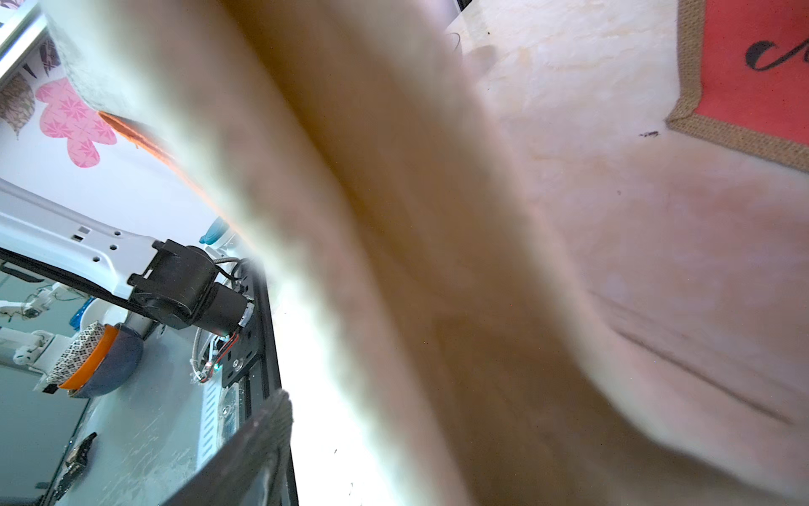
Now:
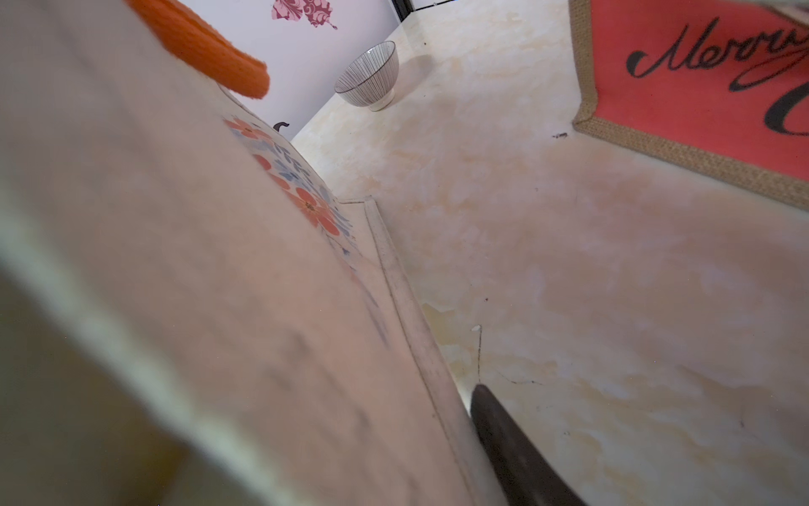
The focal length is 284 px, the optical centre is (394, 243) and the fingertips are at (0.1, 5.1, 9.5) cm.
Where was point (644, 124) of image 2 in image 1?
[761, 123]
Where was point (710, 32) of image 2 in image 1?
out of view
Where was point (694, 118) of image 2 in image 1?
out of view
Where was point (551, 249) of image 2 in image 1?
[636, 258]
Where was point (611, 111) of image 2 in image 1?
[718, 108]
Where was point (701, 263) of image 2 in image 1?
out of view
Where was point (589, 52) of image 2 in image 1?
[698, 42]
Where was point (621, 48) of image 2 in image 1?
[741, 38]
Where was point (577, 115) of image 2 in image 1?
[672, 112]
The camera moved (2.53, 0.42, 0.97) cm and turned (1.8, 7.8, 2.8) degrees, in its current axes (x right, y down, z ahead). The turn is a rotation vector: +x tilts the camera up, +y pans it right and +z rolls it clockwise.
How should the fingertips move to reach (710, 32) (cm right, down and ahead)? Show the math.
Match in image 1: out of view, so can't triangulate
Depth by eye: about 15.4 cm
Right of the camera: about 17.2 cm
Down from the camera: about -10.7 cm
From the fingertips = (right, down, depth) - fingertips = (17.2, -10.7, 15.4) - (0.1, 5.1, 9.5) = (17.1, -15.8, 5.9) cm
Between the fingers? no
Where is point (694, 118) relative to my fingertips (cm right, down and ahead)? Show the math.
Match in image 1: out of view, so can't triangulate
Depth by eye: about 18.0 cm
Right of the camera: about 19.1 cm
Down from the camera: about -7.4 cm
From the fingertips = (right, down, depth) - fingertips = (19.1, -7.4, 18.0) - (0.1, 5.1, 9.5) = (19.0, -12.5, 8.5) cm
Between the fingers? no
